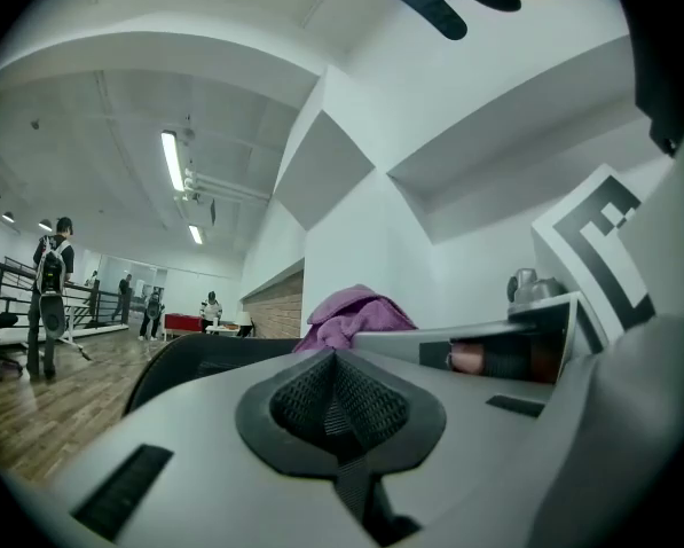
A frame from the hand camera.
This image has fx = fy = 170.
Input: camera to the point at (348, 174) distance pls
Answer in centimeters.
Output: 43.8cm
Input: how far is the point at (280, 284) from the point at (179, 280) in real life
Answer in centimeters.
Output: 392.9cm
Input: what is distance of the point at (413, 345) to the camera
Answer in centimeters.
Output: 8.2cm
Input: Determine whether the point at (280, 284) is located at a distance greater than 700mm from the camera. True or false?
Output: true
